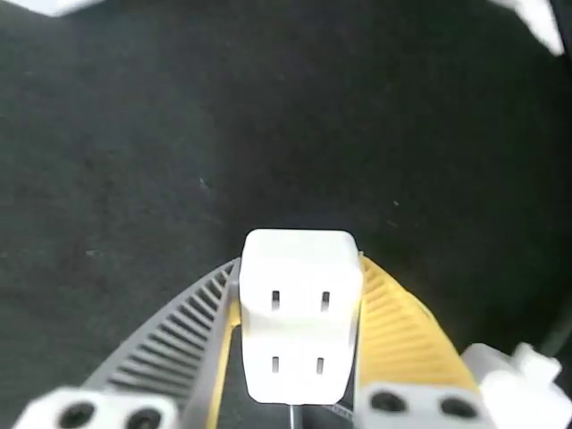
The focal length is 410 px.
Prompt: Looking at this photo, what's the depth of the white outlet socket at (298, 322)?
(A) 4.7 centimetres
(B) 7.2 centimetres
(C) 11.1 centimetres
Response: (C)

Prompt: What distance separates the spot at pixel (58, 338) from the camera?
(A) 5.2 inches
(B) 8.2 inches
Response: (A)

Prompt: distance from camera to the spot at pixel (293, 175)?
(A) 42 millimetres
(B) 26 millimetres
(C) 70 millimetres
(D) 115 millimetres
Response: (D)

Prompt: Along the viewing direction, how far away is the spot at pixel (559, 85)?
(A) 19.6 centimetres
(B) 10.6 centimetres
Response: (B)

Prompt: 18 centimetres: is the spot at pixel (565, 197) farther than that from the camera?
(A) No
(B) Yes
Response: (A)

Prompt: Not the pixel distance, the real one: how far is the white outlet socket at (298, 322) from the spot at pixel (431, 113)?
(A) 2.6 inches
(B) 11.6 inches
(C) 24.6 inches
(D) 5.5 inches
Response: (A)

